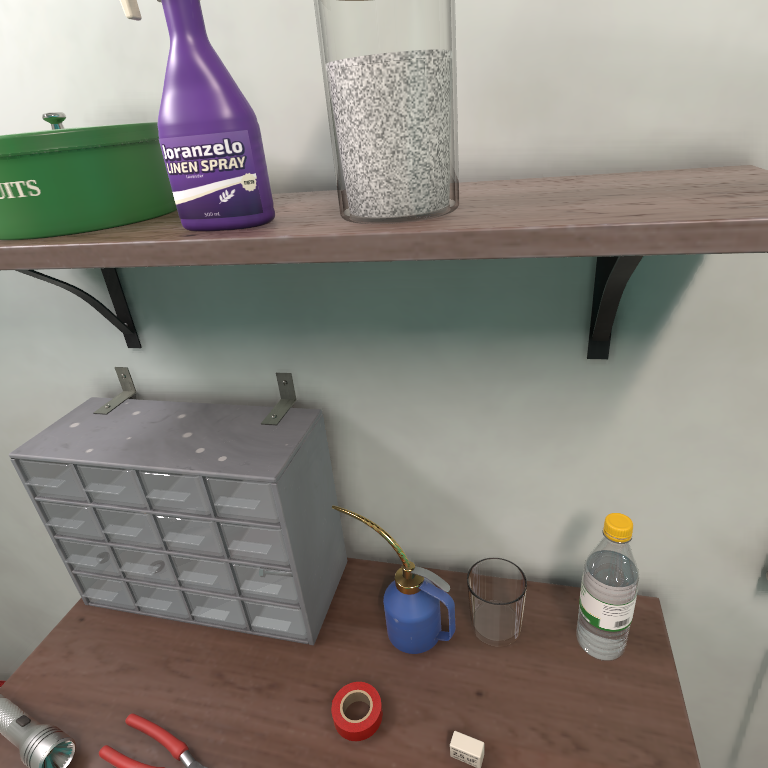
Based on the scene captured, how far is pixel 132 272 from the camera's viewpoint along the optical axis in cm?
73.9

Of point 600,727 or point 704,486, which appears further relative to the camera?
point 704,486

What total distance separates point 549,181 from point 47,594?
1369 mm

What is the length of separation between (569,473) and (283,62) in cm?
61.3

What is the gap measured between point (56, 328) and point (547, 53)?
2.558 feet

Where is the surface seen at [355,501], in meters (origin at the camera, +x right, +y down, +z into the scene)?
(-0.046, 0.189, 0.843)

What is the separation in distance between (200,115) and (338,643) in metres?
0.678

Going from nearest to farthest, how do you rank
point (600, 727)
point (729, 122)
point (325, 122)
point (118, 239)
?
point (118, 239) < point (729, 122) < point (325, 122) < point (600, 727)

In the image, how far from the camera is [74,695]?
28.17 inches

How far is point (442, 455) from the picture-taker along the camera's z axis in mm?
758

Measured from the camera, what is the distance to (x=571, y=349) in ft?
2.087

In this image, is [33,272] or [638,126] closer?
[638,126]

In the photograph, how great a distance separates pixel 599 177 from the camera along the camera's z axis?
1.696 ft

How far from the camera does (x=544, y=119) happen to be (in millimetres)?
530

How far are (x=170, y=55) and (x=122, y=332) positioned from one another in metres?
0.488

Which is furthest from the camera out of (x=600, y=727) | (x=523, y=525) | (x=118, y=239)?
(x=523, y=525)

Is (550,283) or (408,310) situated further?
(408,310)

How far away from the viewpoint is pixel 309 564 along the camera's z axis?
721 mm

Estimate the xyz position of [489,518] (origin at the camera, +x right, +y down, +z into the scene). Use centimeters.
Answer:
(15.9, 20.3, 79.2)

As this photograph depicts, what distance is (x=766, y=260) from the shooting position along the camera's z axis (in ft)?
1.774

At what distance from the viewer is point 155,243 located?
1.412 feet

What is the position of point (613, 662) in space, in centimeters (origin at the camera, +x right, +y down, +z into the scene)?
(30.2, 36.6, 68.9)

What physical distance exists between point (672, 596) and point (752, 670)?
190 mm
